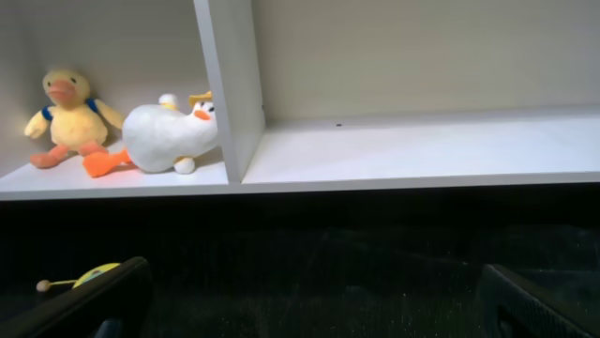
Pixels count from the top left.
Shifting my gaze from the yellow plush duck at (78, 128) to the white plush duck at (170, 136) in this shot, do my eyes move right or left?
right

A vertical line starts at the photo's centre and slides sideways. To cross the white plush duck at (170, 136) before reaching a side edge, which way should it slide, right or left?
left

